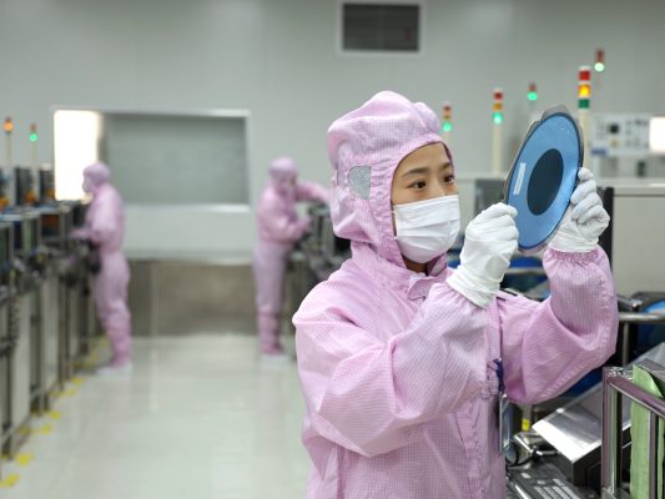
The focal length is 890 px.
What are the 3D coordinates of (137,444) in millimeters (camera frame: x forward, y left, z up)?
(4718, 1026, -1029)

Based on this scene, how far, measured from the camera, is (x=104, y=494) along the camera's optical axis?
13.1 ft

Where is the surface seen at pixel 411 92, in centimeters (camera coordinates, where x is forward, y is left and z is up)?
(783, -69, 137)

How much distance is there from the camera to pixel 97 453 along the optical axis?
4.58 meters

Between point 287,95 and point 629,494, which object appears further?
point 287,95

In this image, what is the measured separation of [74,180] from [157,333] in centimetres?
159

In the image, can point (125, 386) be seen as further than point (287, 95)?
No

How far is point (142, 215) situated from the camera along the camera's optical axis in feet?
25.2

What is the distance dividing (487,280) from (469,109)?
6759 millimetres

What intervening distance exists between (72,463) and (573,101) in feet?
17.5

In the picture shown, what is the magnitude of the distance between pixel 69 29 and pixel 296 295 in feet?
9.65

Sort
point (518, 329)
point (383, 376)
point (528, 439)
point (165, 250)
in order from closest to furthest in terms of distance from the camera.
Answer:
1. point (383, 376)
2. point (518, 329)
3. point (528, 439)
4. point (165, 250)

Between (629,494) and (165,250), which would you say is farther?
(165,250)

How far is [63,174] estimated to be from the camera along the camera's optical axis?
7.79 meters

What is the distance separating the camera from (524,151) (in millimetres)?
1545

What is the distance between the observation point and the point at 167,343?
7.31m

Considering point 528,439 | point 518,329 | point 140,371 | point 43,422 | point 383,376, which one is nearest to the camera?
point 383,376

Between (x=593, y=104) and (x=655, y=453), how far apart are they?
22.9 ft

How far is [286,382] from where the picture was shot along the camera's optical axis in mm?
6086

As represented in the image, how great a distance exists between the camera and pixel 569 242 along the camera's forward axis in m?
1.47

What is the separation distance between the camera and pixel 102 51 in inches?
298

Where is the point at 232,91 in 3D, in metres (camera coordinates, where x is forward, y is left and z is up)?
(7.70, 0.86, 1.36)

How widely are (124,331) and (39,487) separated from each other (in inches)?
91.3
